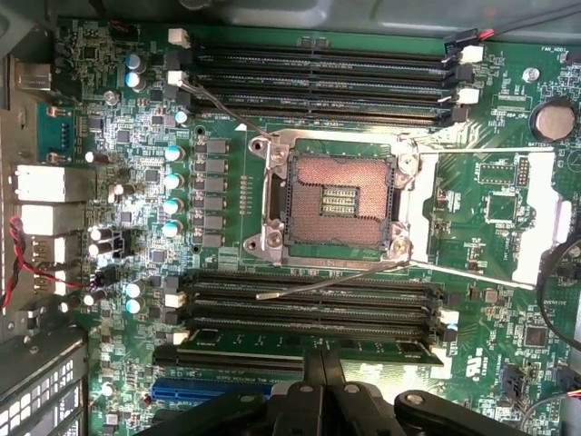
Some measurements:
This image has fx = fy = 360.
What is the depth value of the bare CPU socket at pixel [334, 201]?
a. 39 cm
b. 20 cm
b. 20 cm
Compute the depth of the ram at pixel [272, 343] in camera coordinates.
a. 35 cm
b. 19 cm
b. 19 cm
check: width of the bare CPU socket at pixel [334, 201] < 13 cm?
a. Yes
b. No
a. Yes
